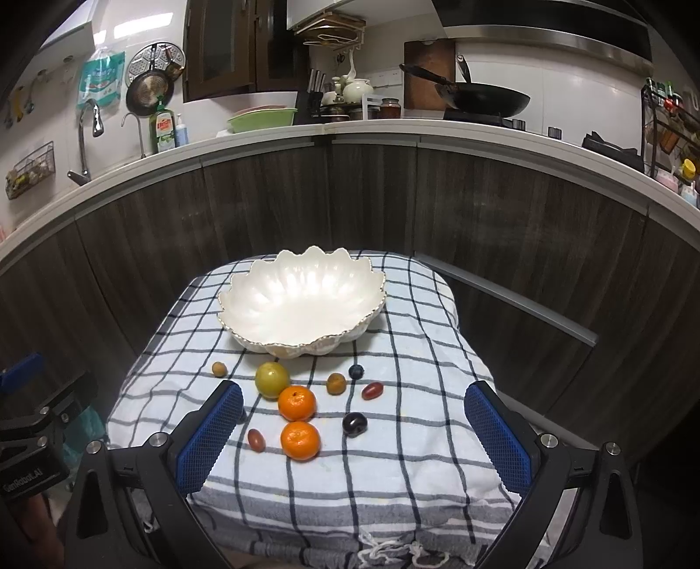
> Depth of the brownish fruit seen at [336, 384] from the viewer?
33.2 cm
> Not the pixel distance, the real one: how far is the blueberry seen at [355, 371] from the white scalloped bowl seen at [302, 302]?
20.0 cm
> which of the dark plum seen at [355, 423] and the small tan fruit seen at [219, 369] does the camera see from farther away
The small tan fruit
> In this picture, how far from the camera is the white scalloped bowl seen at [302, 302]?
50.5 cm
> Find the distance between the blueberry seen at [355, 371] and the camera.
35.8 cm
> Depth of the yellow-green plum seen at [272, 380] minus depth of the small red fruit seen at [256, 439]?
5.0 cm
